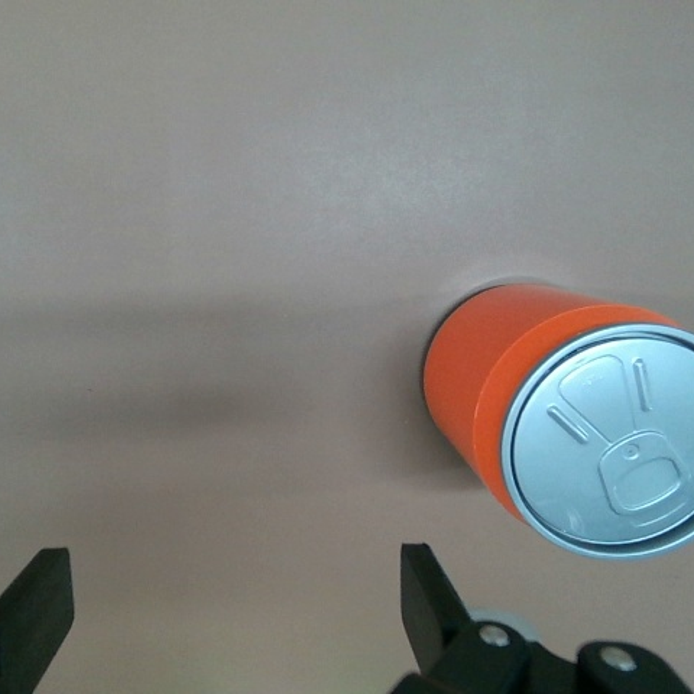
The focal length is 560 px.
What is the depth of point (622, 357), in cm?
35.7
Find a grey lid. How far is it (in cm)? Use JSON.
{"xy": [619, 437], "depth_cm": 36.6}
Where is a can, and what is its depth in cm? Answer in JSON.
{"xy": [583, 405], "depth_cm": 36.5}
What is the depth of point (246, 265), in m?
0.558
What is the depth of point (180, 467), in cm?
60.5
